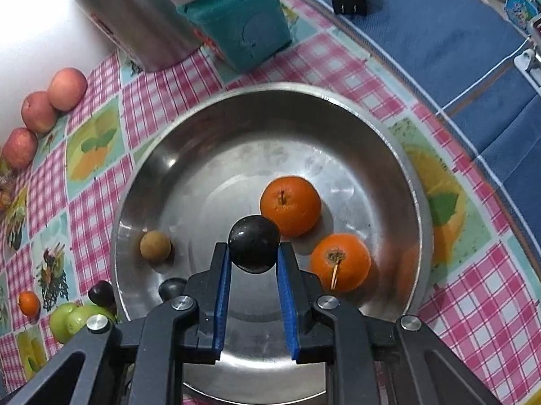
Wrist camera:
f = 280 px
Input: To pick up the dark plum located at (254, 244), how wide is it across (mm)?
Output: Approximately 22 millimeters.
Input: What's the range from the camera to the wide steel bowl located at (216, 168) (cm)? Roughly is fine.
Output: 23 centimeters or so.
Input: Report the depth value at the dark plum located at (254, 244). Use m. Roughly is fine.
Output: Roughly 0.11 meters from the viewpoint.
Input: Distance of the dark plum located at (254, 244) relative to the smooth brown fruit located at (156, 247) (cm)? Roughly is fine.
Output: ~12 centimeters
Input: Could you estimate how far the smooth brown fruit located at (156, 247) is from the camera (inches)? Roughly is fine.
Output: The camera is 8 inches from the smooth brown fruit located at (156, 247).
